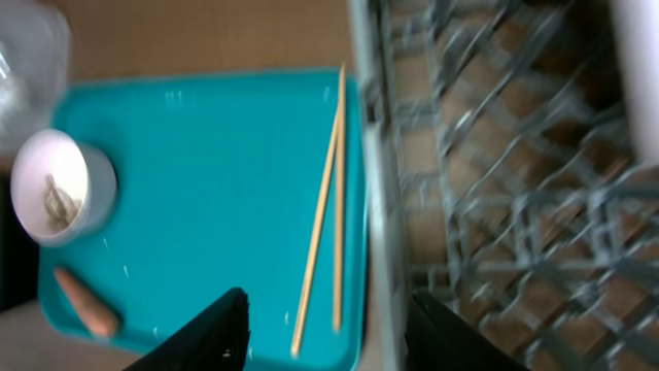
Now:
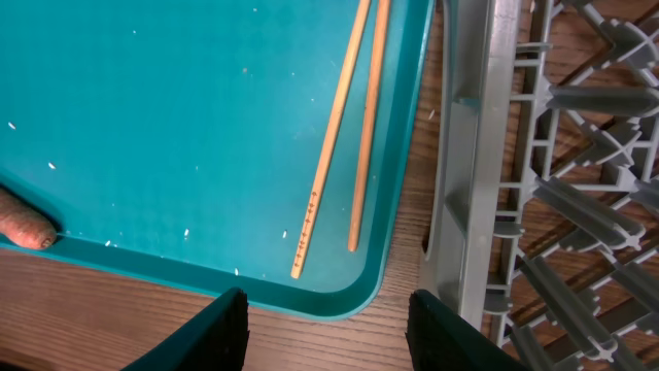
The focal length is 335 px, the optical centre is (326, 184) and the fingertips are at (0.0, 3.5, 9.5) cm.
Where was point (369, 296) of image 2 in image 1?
[352, 366]
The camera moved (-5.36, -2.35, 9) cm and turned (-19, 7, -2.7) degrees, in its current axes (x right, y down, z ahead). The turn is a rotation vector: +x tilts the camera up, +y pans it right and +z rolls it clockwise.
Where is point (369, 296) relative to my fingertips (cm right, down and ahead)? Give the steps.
Match in image 1: (352, 366)
Lens distortion: small
With the camera's turn undone = (352, 366) rotated by (19, -7, 2.7) degrees = (305, 240)
Disparity in x = 305 − 369 = -64 px
Pixels from centre = 305 − 326 = -21 px
Depth = (focal length × move right − pixels from centre × move ahead) ÷ disparity = (335 × (-5.36) − (-21) × 9) ÷ (-64) = (-1795.6 − (-189)) ÷ (-64) = -1606.6 ÷ (-64) = 25.1 cm
Right of the camera = (x − centre x) × depth ÷ focal length = (369 − 326) × 25.1 ÷ 335 = 3.2 cm
Down from the camera = (y − centre y) × depth ÷ focal length = (296 − 184) × 25.1 ÷ 335 = 8.4 cm
Offset = (right, down, depth) − fingertips = (3.2, 8.4, 25.1) − (0.0, 3.5, 9.5) = (3.2, 4.9, 15.6) cm
Between the fingers? no
